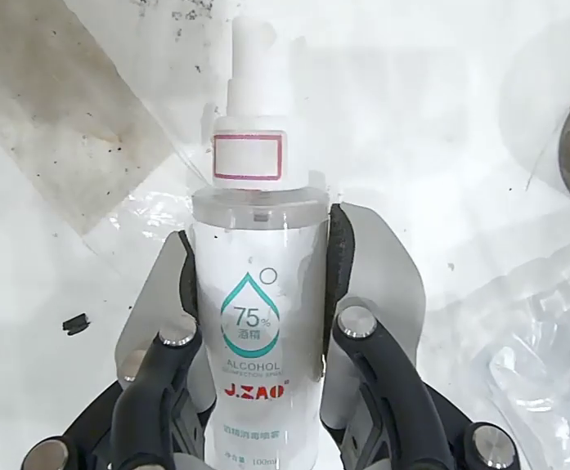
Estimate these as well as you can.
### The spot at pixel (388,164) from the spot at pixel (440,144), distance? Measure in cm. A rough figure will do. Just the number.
2

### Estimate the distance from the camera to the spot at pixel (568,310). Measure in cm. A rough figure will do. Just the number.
14

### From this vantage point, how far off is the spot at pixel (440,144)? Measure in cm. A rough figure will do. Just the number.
13

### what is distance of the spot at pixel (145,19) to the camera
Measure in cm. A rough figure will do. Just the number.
12

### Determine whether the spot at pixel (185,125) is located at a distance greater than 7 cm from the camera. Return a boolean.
True

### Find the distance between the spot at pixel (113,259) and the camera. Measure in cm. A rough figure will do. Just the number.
14

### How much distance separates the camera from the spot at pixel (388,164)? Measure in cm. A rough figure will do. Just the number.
13

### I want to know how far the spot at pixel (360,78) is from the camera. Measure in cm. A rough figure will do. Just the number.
12

